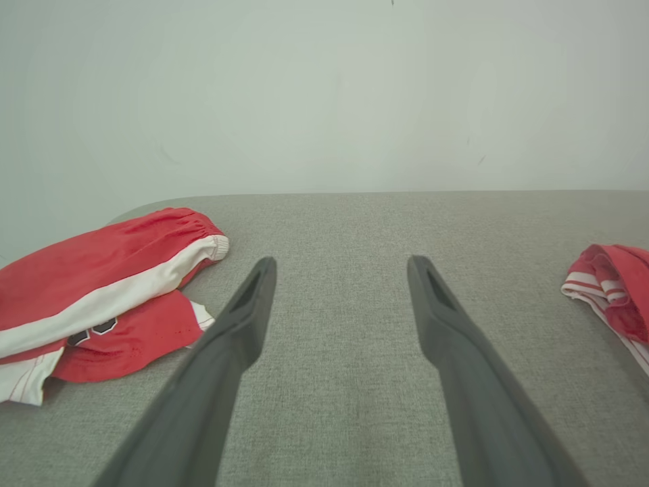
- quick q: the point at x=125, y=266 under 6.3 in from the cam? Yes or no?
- no
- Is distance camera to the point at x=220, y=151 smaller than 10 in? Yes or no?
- no
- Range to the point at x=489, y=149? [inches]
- about 23 in
